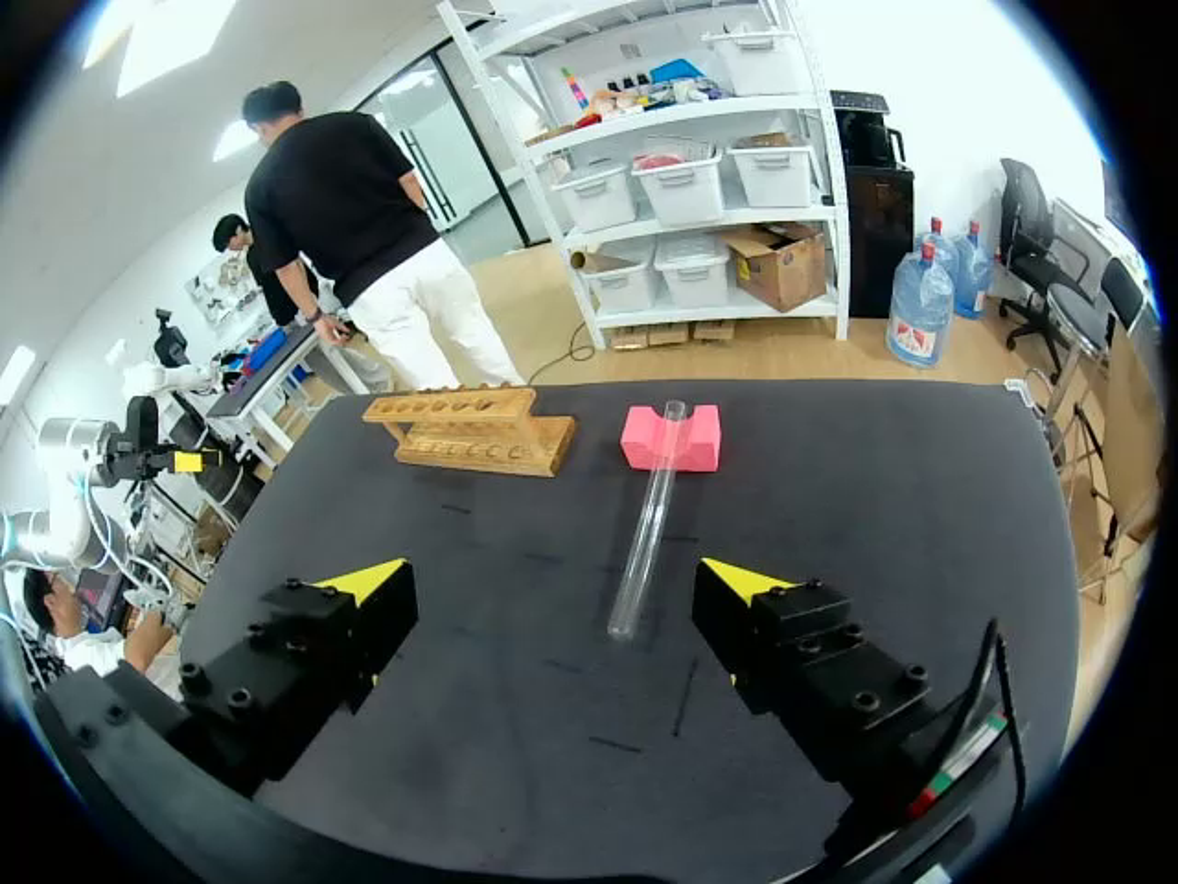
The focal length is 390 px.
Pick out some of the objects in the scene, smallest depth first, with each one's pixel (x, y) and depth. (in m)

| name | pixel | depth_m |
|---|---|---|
| pink foam block | [698, 450] | 0.298 |
| wooden test tube rack | [481, 430] | 0.419 |
| white plastic storage bin | [773, 175] | 0.946 |
| white plastic storage bin | [678, 194] | 1.075 |
| white metal shelf | [737, 212] | 1.097 |
| cardboard box | [783, 266] | 1.168 |
| white plastic storage bin | [597, 196] | 1.261 |
| white plastic storage bin | [692, 266] | 1.358 |
| white metal shelf | [740, 304] | 1.413 |
| white plastic storage bin | [634, 288] | 1.557 |
| cardboard box | [704, 330] | 1.584 |
| cardboard box | [674, 332] | 1.668 |

